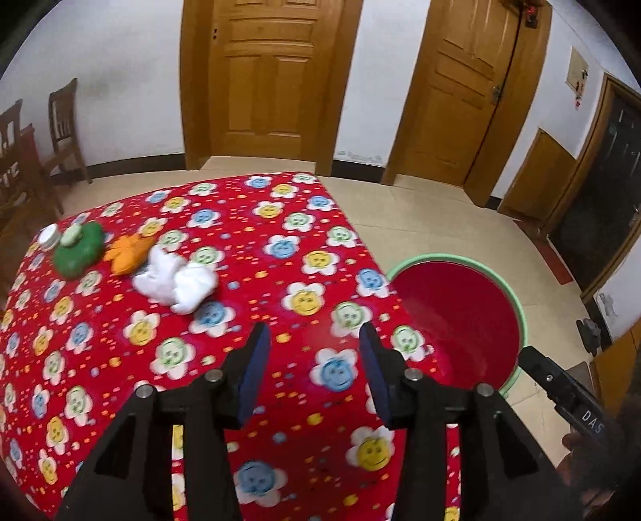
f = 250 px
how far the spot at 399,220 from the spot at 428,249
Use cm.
roughly 25.1 cm
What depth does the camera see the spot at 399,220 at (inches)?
53.0 in or so.
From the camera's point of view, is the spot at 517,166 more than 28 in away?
Yes.
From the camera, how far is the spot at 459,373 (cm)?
The camera is 39.6 cm from the spot at 459,373.
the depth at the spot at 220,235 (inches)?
Its depth is about 10.8 in.
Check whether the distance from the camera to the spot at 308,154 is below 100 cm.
No.
